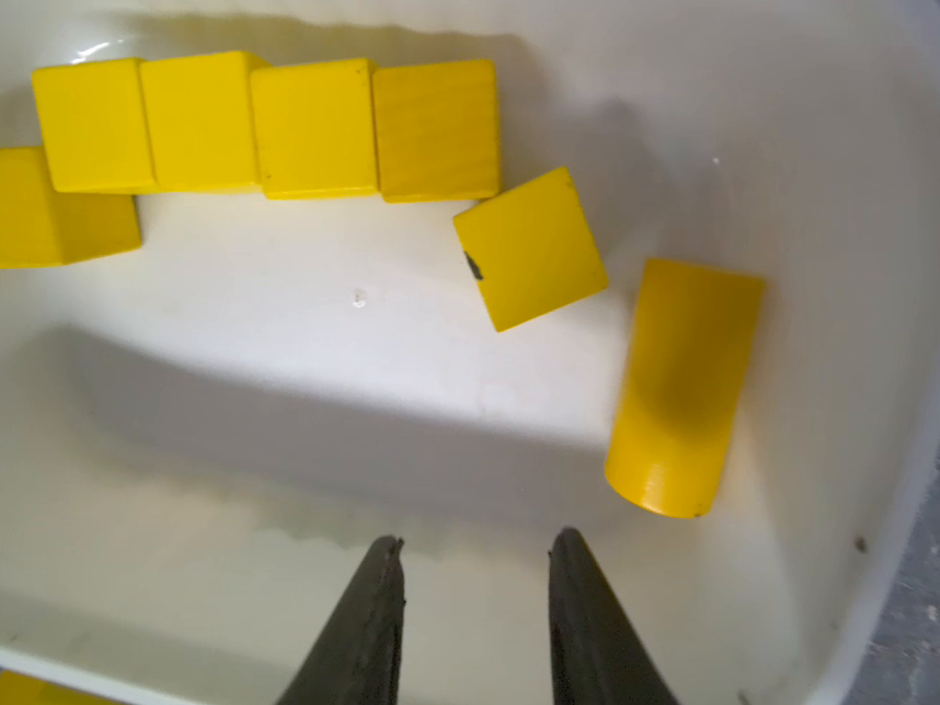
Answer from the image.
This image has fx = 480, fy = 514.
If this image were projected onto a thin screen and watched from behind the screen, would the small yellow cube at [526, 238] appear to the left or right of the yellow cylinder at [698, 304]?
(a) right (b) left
a
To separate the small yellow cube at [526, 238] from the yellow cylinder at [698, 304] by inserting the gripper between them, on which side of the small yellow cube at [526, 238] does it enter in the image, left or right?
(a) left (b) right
b
